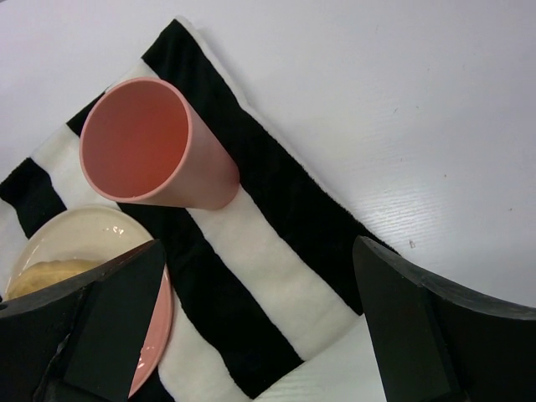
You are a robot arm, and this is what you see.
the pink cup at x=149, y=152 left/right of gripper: Left.
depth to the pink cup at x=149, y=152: 28 cm.
